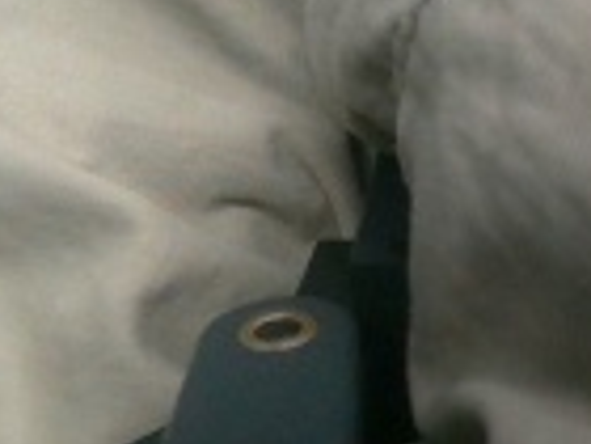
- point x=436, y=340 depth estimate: 0.08 m
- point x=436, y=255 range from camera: 0.07 m
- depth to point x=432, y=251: 0.08 m
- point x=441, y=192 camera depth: 0.07 m
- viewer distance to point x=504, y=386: 0.07 m
